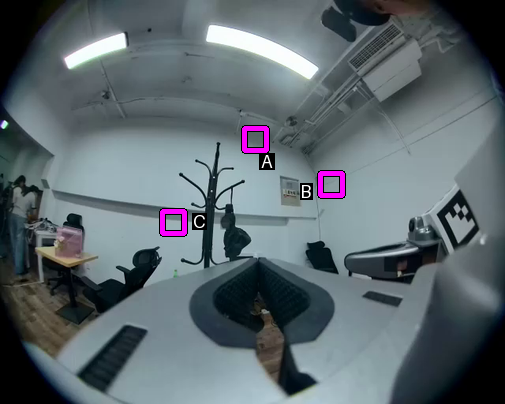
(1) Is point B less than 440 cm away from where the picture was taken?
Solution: yes
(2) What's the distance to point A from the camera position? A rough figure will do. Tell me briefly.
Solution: The camera is 212 cm from point A.
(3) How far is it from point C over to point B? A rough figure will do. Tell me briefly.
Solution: About 274 cm, straight-line.
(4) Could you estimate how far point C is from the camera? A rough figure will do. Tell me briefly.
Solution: 145 cm.
